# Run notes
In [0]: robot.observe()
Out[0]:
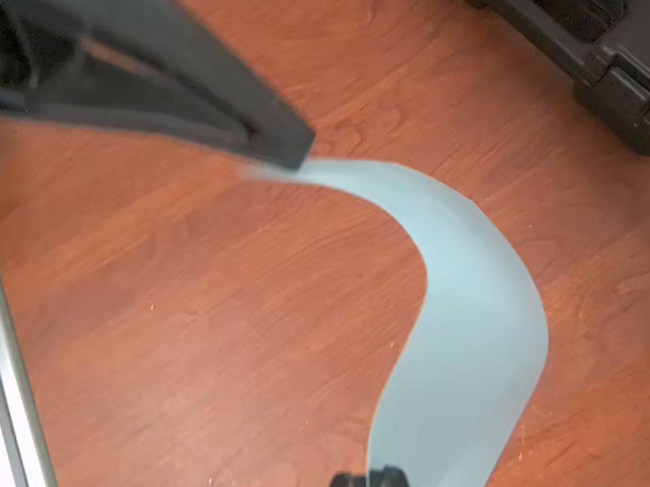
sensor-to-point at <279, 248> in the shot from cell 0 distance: 38.8 centimetres
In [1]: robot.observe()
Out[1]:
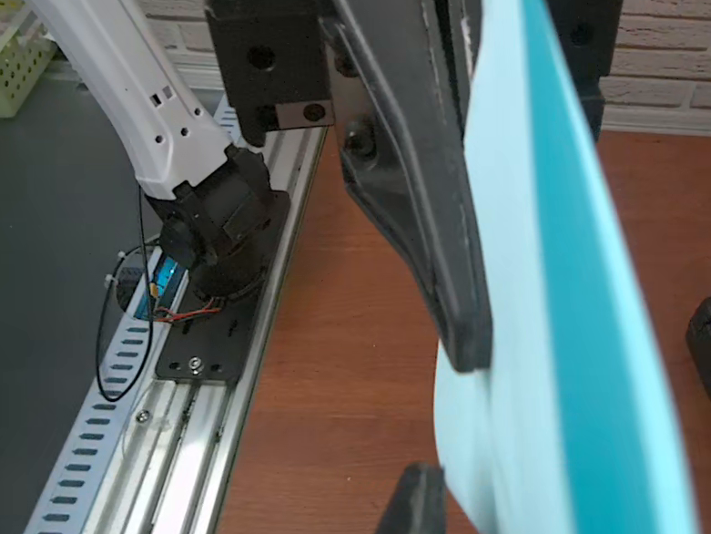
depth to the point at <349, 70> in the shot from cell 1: 14.5 centimetres
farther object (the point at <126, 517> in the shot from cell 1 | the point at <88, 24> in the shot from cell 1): The point at <126, 517> in the shot from cell 1
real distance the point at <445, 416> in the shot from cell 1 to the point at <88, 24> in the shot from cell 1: 41.3 centimetres
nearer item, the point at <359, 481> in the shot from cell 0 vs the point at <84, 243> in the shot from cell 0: The point at <359, 481> in the shot from cell 0
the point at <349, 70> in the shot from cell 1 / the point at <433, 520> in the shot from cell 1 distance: 9.4 centimetres
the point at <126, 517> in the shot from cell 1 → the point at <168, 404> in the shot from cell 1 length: 8.1 centimetres
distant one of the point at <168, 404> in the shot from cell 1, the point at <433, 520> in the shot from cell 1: The point at <168, 404> in the shot from cell 1
